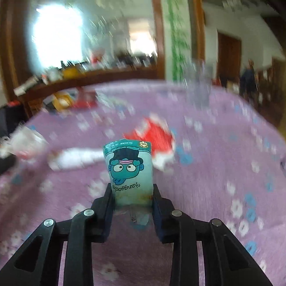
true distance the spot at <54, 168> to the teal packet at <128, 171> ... 0.161 meters
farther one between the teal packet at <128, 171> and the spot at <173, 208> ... the teal packet at <128, 171>
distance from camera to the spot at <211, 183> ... 0.178 meters
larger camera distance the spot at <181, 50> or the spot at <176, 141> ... the spot at <181, 50>
